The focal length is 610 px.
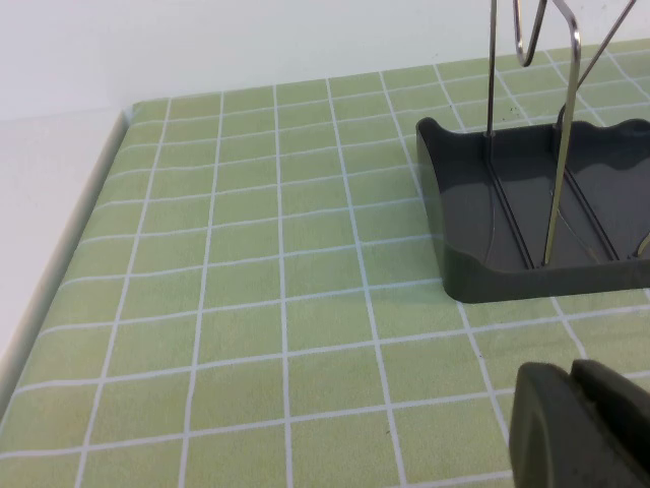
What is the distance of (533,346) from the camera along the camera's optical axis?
1.016ft

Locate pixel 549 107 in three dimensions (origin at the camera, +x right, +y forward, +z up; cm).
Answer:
(17.9, 48.3, 11.3)

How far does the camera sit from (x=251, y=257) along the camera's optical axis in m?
0.391

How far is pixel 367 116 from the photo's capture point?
0.510 metres

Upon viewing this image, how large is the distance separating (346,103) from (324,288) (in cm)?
22.9

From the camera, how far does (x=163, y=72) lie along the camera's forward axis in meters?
0.567

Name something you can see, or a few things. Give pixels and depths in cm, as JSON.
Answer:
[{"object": "white table strip", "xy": [41, 295], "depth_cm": 39.6}]

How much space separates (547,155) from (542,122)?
0.161 feet

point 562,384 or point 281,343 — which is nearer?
point 562,384

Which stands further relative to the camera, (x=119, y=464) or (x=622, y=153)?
(x=622, y=153)

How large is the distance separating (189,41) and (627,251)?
39.8cm

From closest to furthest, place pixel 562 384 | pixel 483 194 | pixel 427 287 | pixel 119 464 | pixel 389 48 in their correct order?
1. pixel 562 384
2. pixel 119 464
3. pixel 427 287
4. pixel 483 194
5. pixel 389 48

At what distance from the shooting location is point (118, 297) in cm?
37.7

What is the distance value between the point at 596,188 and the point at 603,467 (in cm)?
36.3

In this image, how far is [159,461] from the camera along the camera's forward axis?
0.287 m

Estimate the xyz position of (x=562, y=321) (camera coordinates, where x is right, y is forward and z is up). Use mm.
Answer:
(125, 320, -36)

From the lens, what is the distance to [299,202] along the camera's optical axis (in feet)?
1.412

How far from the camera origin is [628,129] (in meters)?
0.426
